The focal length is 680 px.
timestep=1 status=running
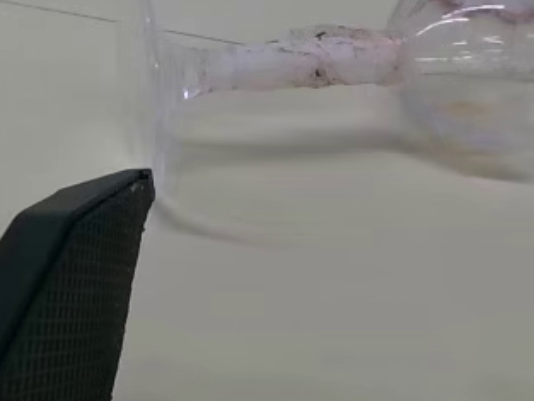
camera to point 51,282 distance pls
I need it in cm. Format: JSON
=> {"value_cm": 6.9}
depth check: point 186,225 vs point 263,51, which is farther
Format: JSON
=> {"value": "point 263,51"}
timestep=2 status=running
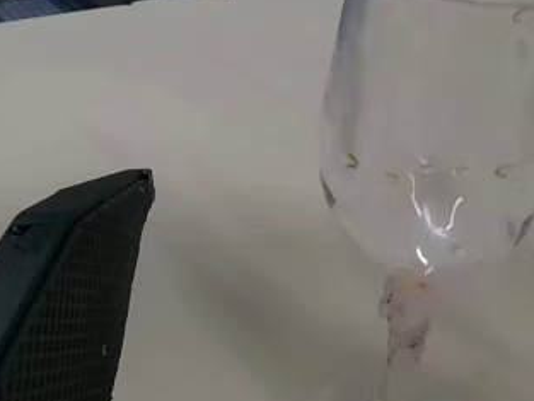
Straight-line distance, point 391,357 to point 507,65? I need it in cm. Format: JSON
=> {"value_cm": 11.9}
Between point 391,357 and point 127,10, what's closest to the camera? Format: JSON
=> {"value": "point 391,357"}
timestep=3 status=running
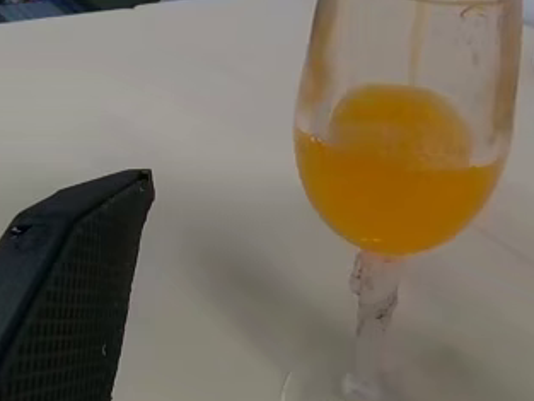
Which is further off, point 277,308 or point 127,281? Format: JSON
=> {"value": "point 277,308"}
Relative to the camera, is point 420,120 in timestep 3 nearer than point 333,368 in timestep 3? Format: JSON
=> {"value": true}
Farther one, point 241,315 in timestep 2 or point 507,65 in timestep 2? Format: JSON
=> {"value": "point 241,315 in timestep 2"}
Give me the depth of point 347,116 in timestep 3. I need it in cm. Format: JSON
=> {"value_cm": 19.8}
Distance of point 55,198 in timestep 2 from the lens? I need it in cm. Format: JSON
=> {"value_cm": 8.4}
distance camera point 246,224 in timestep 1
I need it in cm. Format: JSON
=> {"value_cm": 19.8}
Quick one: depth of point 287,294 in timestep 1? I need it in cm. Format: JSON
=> {"value_cm": 17.7}
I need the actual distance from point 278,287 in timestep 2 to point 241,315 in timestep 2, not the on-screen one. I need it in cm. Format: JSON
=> {"value_cm": 2.6}
